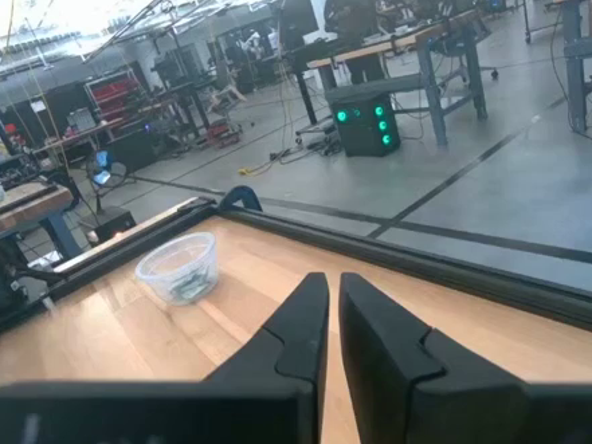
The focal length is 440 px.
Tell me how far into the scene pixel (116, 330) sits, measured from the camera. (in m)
The depth is 0.541 meters.
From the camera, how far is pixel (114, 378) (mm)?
Approximately 448 millimeters.
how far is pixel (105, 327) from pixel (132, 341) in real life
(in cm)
Just about 7.4 centimeters.
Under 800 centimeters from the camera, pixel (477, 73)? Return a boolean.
True
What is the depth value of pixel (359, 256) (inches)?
The camera is 20.0 inches from pixel (359, 256).
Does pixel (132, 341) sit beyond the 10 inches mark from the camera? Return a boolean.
True
